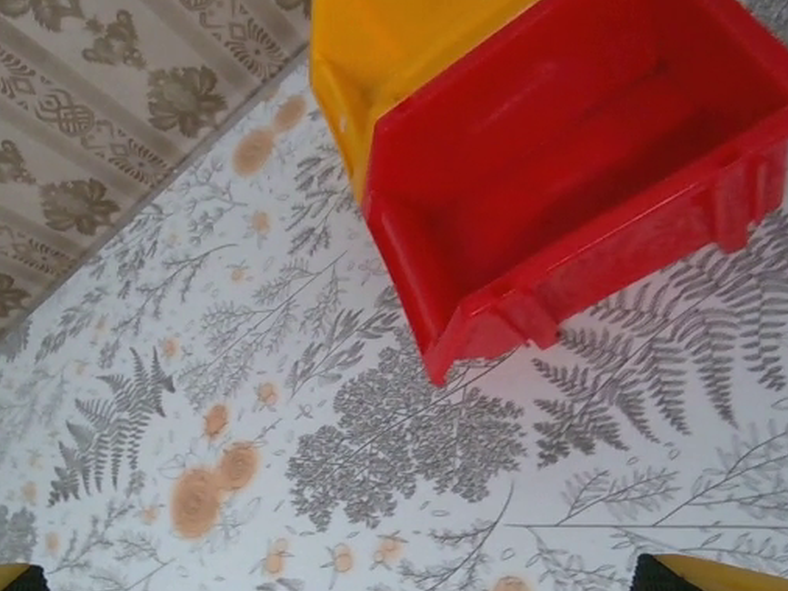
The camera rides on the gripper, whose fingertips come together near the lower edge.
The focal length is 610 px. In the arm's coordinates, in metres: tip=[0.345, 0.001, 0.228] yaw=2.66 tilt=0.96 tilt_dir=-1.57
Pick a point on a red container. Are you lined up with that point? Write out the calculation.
Red container: pixel (606, 139)
Where the gripper would land if lowered straight down: (614, 583)
Offset right in the picture ≈ 0.035 m
Offset up in the picture ≈ 0.216 m
Picture right, in the arm's axes = (cos(yaw), sin(yaw)) = (cos(2.66), sin(2.66)) = (-0.886, 0.463)
Picture up, in the arm's axes = (-sin(yaw), cos(yaw)) = (-0.463, -0.886)
Move = offset right · picture right + offset up · picture up = 0.035 · (-0.886, 0.463) + 0.216 · (-0.463, -0.886) = (-0.131, -0.175) m
Goal = tip + move = (0.345, 0.001) + (-0.131, -0.175) = (0.214, -0.174) m
Distance to move = √((-0.131)² + (-0.175)²) = 0.219 m
Lined up (within 0.02 m)? 0.219 ≥ 0.02, so no
